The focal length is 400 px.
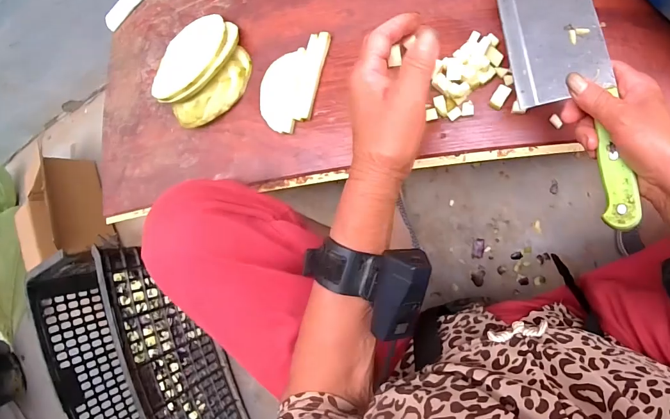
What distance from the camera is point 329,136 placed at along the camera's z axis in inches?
16.23

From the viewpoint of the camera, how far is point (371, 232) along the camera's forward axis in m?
0.291

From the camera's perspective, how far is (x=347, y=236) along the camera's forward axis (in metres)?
0.292

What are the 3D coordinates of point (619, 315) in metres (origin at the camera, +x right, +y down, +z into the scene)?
(0.266, 0.102, 0.294)

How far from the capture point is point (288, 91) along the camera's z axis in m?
0.415

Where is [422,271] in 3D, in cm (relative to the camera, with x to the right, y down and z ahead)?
(6.0, 4.3, 26.2)

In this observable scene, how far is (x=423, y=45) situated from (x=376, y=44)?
0.040m

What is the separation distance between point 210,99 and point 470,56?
285mm

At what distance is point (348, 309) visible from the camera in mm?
298

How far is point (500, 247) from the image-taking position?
61.5 cm

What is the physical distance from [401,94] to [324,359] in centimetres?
20.8

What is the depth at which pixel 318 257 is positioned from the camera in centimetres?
30.4

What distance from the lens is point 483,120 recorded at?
361 millimetres

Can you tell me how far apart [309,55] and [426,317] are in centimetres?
31.4

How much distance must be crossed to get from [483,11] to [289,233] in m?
0.303

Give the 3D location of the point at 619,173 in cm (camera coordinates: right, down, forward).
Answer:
(20.1, -2.9, 22.9)

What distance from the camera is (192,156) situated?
0.469m

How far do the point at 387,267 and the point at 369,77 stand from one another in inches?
5.32
